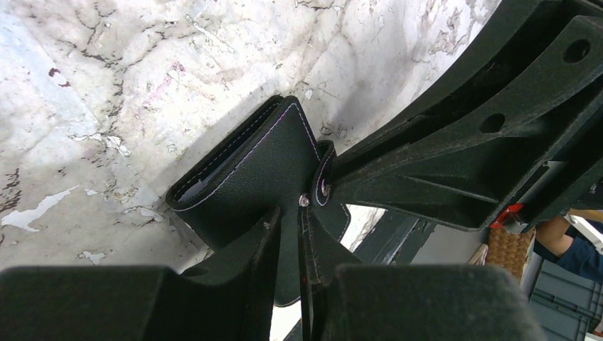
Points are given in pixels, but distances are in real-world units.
A straight line from pixel <264, 313> to pixel <547, 268> would be 267.3 cm long.
In the real scene, pixel <38, 221> and pixel <382, 96> are separated by 21.2 cm, point to point.
The distance from the camera to pixel <382, 96> is 23.3 cm.
Looking through the camera, pixel <264, 313> is about 9.0 cm away.
Measured from the camera, pixel <439, 138> is 13.5 cm away.
The range from the camera to pixel <38, 221> is 9.8 cm.
Pixel <586, 116> lies at roughly 10.9 cm from the camera.
Measured point to point, pixel <586, 116> and pixel <439, 138> are 4.9 cm apart.
